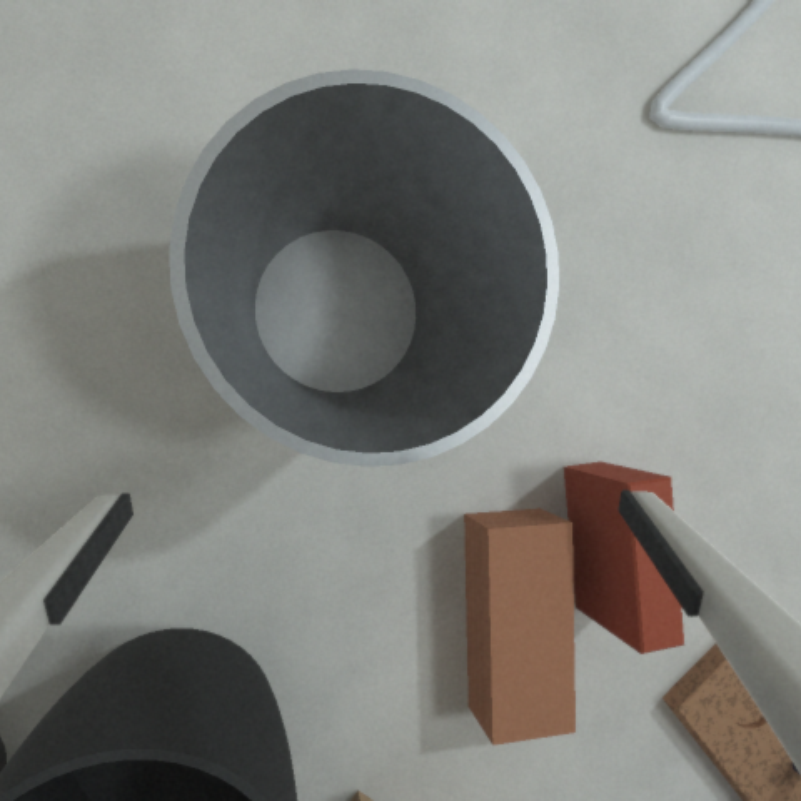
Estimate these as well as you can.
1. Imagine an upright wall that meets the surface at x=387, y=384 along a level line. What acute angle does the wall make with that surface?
11 deg
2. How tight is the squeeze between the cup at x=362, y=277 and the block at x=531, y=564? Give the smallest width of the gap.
0.05 m
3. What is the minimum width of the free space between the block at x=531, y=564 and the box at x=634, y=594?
0.01 m
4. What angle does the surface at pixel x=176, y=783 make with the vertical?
90 deg
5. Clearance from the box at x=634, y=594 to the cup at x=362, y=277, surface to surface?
0.06 m
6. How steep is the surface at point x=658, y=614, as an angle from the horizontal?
0 deg
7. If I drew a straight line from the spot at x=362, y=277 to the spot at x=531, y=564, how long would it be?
0.11 m
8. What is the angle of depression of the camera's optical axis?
78 deg
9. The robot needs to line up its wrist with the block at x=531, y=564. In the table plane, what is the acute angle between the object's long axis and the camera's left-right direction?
89 deg
